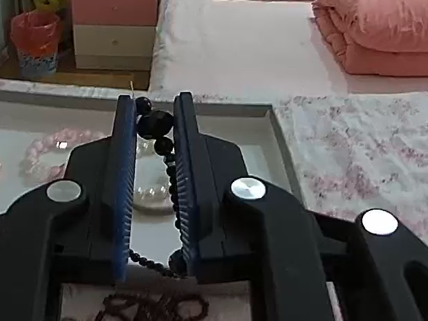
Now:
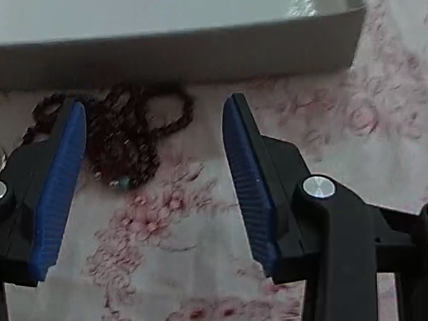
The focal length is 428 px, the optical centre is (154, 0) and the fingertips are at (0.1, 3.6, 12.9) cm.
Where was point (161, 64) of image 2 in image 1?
[191, 283]
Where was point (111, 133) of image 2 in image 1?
[158, 318]
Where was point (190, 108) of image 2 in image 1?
[206, 308]
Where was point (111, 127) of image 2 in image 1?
[158, 315]
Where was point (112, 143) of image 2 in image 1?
out of view
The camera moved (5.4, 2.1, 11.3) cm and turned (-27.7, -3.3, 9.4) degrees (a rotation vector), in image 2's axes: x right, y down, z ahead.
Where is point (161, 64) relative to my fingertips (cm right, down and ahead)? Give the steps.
Match in image 1: (191, 283)
Lens distortion: too large to triangulate
Depth by eye ≈ 15.7 cm
Right of the camera = (x - centre x) · depth / focal length = (161 - 154) · 15.7 / 428 = 0.3 cm
Down from the camera = (y - centre y) · depth / focal length = (64 - 0) · 15.7 / 428 = 2.3 cm
Offset = (right, down, depth) - fingertips = (0.3, 2.3, 15.7) - (0.1, 3.6, 12.9) = (0.2, -1.3, 2.8) cm
Between the fingers? no
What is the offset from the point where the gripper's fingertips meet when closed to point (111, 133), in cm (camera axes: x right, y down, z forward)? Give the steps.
Match in image 1: (158, 318)
Lens distortion: too large to triangulate
Depth by eye ≈ 15.2 cm
Right of the camera ≈ -1.6 cm
Down from the camera ≈ 4.9 cm
Offset = (right, down, depth) - fingertips = (-1.6, 4.9, 15.2) - (0.1, 3.6, 12.9) = (-1.7, 1.3, 2.3) cm
Between the fingers? no
